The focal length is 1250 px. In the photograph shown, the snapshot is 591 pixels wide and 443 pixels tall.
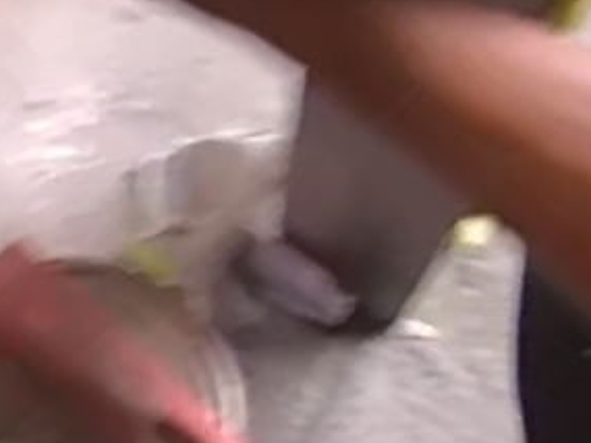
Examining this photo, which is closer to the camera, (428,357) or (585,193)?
(585,193)

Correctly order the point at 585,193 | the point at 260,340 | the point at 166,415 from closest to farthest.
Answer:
the point at 585,193 < the point at 166,415 < the point at 260,340

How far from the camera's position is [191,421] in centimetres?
55.6

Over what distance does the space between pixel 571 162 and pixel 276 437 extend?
464 mm

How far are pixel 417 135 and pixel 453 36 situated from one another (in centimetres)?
3.2

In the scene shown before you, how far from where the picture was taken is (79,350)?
1.858ft

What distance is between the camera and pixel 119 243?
846mm

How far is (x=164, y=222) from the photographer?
0.849 meters

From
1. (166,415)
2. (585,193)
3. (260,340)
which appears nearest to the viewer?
(585,193)

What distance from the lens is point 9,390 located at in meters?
0.593

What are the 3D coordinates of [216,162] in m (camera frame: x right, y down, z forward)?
(-0.054, -0.040, 0.851)

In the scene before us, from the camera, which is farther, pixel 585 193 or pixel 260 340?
pixel 260 340

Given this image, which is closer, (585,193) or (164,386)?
(585,193)

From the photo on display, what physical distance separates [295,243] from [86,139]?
7.35 inches

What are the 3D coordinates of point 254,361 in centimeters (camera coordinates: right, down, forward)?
(-2.7, 9.0, 80.3)

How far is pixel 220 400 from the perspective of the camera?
1.926 feet

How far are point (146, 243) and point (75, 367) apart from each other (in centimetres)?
28.3

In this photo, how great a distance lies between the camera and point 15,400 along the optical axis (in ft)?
1.942

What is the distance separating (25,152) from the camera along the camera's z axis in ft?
2.811

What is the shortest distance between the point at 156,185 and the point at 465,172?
1.598ft

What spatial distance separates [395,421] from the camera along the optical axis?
0.824 meters

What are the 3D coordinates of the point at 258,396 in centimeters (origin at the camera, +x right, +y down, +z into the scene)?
(-2.4, 11.2, 79.8)

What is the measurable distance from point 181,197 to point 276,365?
0.446 ft
